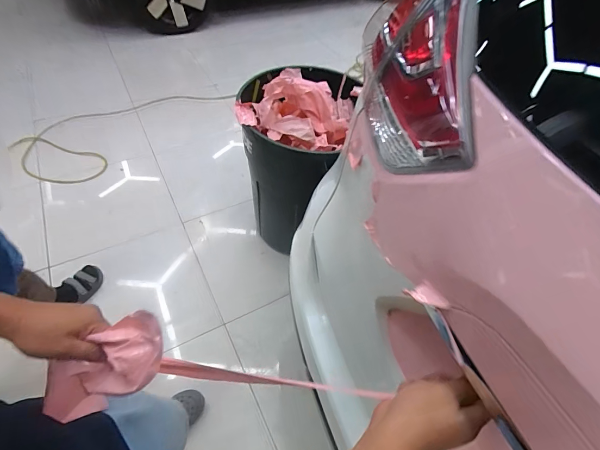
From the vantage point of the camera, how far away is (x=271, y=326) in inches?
51.50

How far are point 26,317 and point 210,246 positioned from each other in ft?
4.449

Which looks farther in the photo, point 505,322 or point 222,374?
point 222,374

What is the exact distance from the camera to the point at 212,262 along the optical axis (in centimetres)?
170.6

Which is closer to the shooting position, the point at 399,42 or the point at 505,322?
the point at 505,322

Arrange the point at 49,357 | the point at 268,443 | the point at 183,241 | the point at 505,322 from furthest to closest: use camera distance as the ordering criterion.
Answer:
the point at 183,241, the point at 268,443, the point at 49,357, the point at 505,322

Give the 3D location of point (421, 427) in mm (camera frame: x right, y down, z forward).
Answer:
(111, 186, 295)

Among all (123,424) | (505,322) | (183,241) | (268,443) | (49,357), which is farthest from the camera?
(183,241)

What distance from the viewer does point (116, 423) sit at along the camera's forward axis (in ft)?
1.648

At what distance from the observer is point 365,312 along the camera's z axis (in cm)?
74.1

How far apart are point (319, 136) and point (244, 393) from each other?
0.986 metres

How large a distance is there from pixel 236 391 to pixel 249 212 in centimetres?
84.7

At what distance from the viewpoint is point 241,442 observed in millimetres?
1073

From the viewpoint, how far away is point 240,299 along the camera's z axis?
1654mm

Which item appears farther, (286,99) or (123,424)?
(286,99)

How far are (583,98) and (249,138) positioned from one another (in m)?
0.870

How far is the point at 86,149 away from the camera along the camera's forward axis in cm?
209.2

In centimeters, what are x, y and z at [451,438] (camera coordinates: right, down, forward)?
(14.1, 19.9, 30.1)

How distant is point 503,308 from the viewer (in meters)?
0.263

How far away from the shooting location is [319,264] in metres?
0.787

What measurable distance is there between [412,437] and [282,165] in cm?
98.6

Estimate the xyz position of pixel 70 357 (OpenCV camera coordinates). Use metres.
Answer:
(-0.277, 0.160, 0.389)

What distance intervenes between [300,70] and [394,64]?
0.893 m
